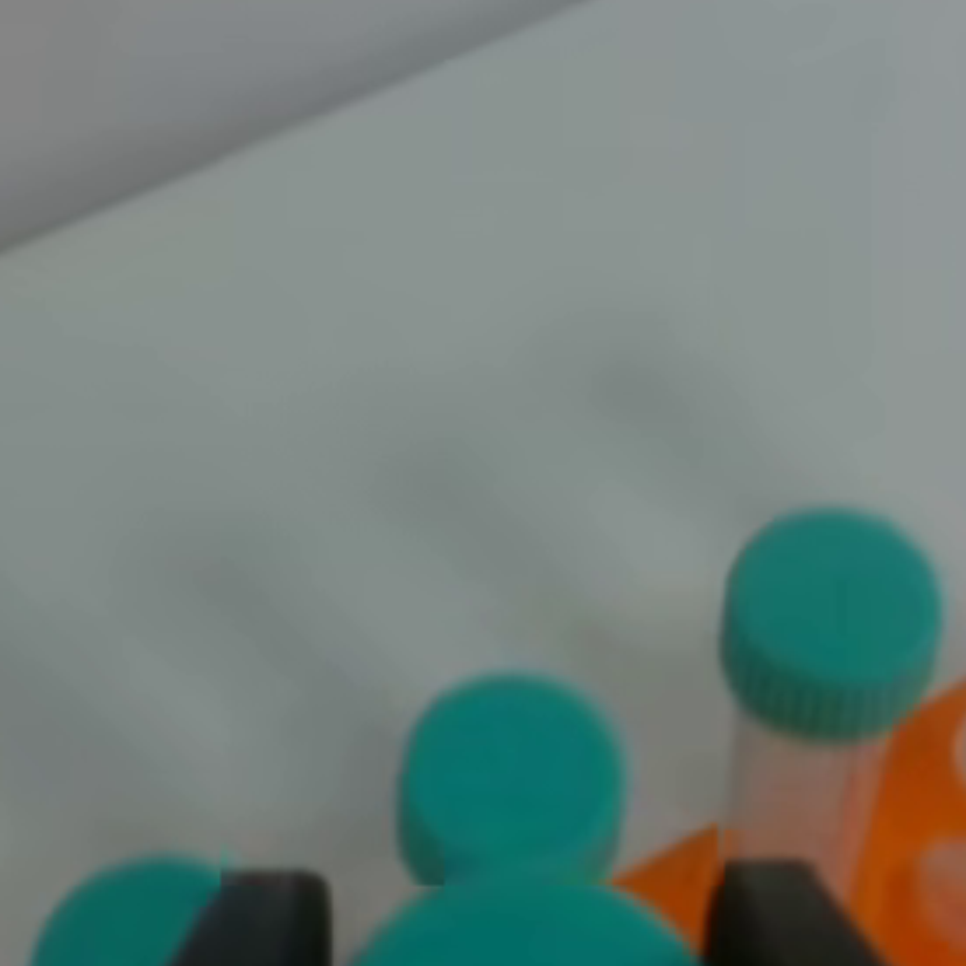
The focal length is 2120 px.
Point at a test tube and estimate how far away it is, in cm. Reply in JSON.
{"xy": [831, 635], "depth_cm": 19.4}
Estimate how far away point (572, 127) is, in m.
0.393
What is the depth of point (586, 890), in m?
0.109
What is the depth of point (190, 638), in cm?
33.0
